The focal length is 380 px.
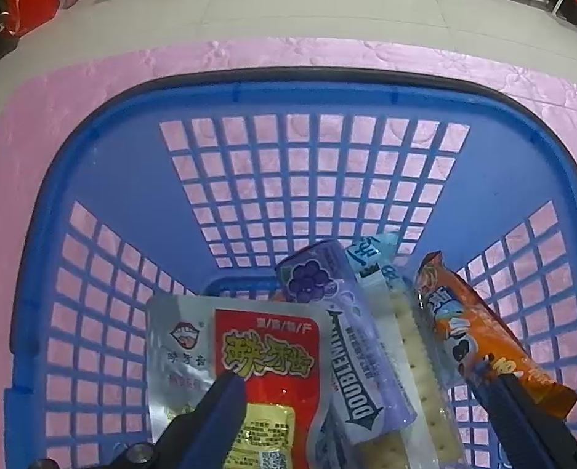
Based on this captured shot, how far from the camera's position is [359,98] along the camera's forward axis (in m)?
0.11

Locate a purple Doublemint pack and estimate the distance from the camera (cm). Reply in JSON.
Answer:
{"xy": [353, 342], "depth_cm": 12.8}

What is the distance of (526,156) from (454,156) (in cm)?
2.7

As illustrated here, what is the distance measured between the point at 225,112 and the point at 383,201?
76 millimetres

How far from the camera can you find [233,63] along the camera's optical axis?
0.30 m

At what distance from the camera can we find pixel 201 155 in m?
0.14

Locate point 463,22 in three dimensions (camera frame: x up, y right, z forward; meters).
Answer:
(0.697, 0.511, 0.975)

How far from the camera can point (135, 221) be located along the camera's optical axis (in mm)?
143

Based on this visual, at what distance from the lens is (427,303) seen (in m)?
0.14

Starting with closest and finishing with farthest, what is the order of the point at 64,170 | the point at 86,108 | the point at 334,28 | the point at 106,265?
the point at 64,170 → the point at 106,265 → the point at 86,108 → the point at 334,28

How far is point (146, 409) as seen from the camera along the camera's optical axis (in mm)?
142

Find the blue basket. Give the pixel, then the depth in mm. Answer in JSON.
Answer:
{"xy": [52, 244], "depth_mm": 100}

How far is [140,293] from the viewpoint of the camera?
15.1 centimetres

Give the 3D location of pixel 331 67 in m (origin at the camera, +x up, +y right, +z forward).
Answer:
(0.054, 0.012, 0.114)

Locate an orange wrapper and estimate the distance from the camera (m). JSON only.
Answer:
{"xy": [483, 336], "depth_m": 0.113}

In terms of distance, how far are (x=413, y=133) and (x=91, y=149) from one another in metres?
0.11

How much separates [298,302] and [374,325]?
0.03m

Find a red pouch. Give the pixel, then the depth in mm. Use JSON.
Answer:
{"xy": [261, 416], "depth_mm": 133}

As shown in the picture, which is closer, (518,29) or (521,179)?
(521,179)

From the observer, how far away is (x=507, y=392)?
0.266 ft

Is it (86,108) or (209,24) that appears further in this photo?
(209,24)
